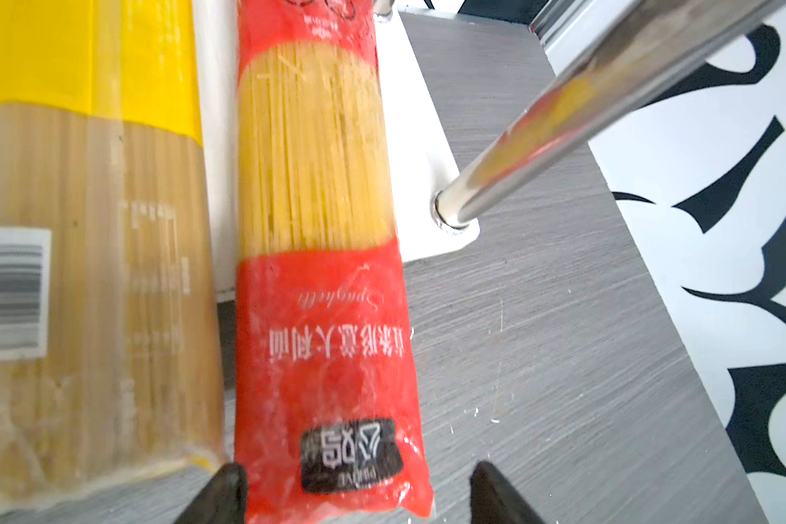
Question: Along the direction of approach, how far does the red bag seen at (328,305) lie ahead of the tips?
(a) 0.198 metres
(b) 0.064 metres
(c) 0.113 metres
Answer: (b) 0.064 metres

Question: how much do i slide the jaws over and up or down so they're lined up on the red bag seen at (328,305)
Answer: left 0.008 metres; up 0.014 metres

